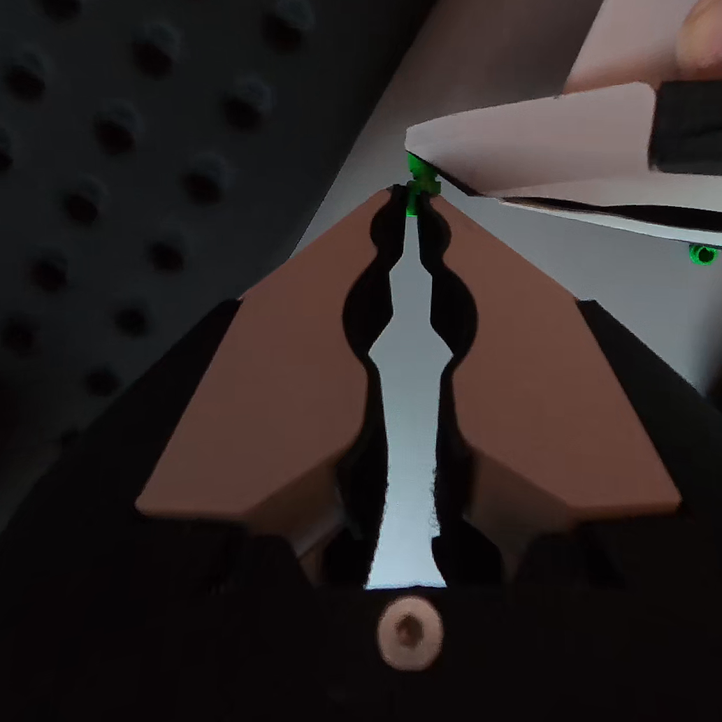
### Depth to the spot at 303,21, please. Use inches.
The depth is 4.8 inches.

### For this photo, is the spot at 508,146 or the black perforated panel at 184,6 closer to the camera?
The spot at 508,146 is in front.

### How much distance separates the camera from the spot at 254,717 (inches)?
Estimated at 2.1 inches.

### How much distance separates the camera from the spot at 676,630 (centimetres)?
Roughly 5.4 centimetres from the viewpoint.

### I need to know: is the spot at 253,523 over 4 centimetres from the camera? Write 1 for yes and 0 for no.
1

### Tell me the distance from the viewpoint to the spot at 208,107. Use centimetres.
Roughly 13.3 centimetres.

